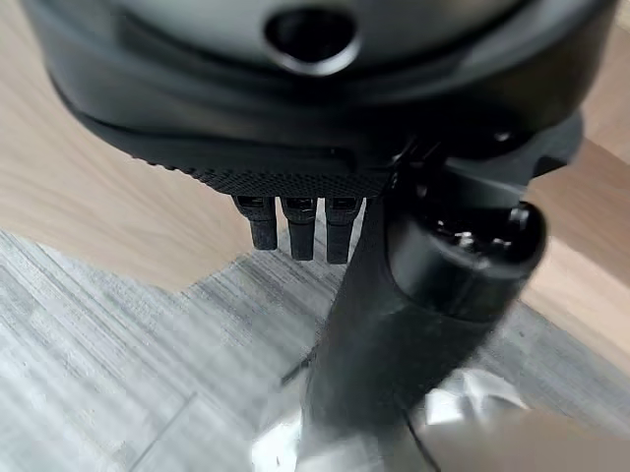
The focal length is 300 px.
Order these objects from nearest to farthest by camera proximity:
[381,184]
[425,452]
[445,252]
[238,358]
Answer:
1. [445,252]
2. [381,184]
3. [425,452]
4. [238,358]

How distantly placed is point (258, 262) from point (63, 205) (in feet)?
1.05

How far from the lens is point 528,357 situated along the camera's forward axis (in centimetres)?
51.0

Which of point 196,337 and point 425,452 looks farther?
point 196,337

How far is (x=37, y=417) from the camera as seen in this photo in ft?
1.62

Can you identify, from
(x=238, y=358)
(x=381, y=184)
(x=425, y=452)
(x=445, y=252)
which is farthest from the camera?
(x=238, y=358)

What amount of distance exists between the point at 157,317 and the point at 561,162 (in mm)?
605

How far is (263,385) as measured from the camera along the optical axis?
0.50 m

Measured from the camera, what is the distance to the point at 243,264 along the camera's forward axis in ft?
1.81

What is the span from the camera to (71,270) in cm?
54.9

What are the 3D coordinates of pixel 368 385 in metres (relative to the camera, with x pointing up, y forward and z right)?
(-0.038, 0.081, 0.011)

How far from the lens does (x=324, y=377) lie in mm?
94

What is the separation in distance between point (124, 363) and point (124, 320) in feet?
0.24

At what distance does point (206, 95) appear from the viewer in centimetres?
4.7

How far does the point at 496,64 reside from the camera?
1.66 inches

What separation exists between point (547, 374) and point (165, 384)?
64.5 centimetres

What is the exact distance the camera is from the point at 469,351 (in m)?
0.07

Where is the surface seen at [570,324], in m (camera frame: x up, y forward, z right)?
(-0.133, 0.515, 0.416)

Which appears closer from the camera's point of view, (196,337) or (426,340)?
(426,340)

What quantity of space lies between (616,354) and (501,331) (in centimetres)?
19.3

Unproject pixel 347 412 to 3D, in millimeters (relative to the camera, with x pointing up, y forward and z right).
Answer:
(-51, 92, 6)

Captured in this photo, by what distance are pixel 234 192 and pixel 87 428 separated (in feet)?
2.08

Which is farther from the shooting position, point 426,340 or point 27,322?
point 27,322
